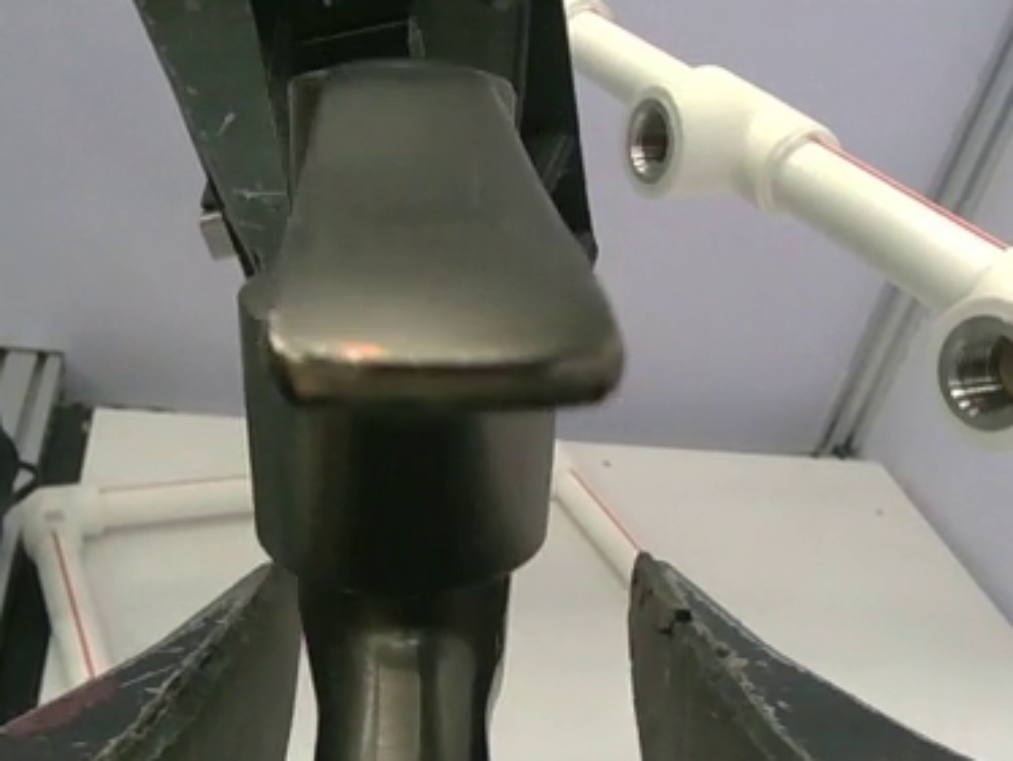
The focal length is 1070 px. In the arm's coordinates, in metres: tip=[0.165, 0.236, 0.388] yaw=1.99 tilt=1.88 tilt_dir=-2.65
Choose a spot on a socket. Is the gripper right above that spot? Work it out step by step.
Socket: pixel (981, 364)
Where the gripper would land: below the picture
Error right in the picture ~ 0.125 m
Error up in the picture ~ 0.112 m
Picture right, in the arm's axes = (cos(yaw), sin(yaw)) = (cos(1.99), sin(1.99)) = (-0.407, 0.913)
Picture up, in the arm's axes = (-sin(yaw), cos(yaw)) = (-0.913, -0.407)
Move = error right * picture right + error up * picture up = 0.125 * (-0.407, 0.913) + 0.112 * (-0.913, -0.407) = (-0.153, 0.069) m
Goal = tip + move = (0.165, 0.236) + (-0.153, 0.069) = (0.012, 0.305) m
Distance to move = sqrt((-0.153)**2 + 0.069**2) = 0.168 m
Lined up (within 0.02 m)? 0.168 >= 0.02, so no
